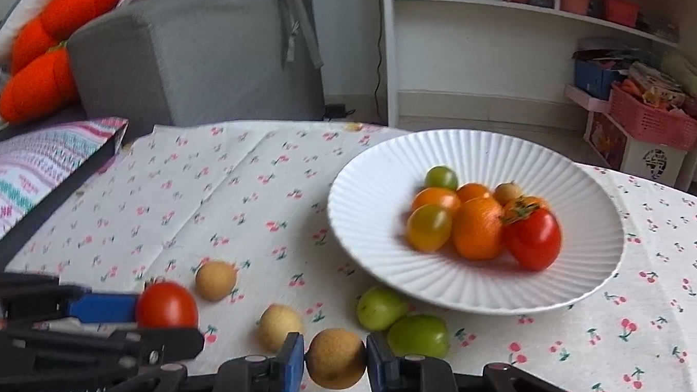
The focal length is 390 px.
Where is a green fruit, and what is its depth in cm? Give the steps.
Position in the image: (382, 306)
Endpoints: (364, 293), (394, 323)
Size in the image = √((394 - 364)² + (323 - 293)²) = 42 px
Actual size ≈ 2.3 cm
Distance = focal length · actual size / size in the image = 390 · 2.3 / 42 = 21.4 cm
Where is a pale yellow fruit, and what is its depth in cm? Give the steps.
Position in the image: (336, 357)
Endpoints: (335, 328), (335, 389)
Size in the image = 389 - 328 = 61 px
Actual size ≈ 2.2 cm
Distance = focal length · actual size / size in the image = 390 · 2.2 / 61 = 14.1 cm
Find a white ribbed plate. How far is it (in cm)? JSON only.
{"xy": [373, 192], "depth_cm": 28.3}
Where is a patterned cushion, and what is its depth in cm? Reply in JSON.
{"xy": [9, 176], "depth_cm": 33.8}
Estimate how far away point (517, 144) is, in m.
0.302
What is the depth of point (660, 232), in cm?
25.1
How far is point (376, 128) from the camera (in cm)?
42.4
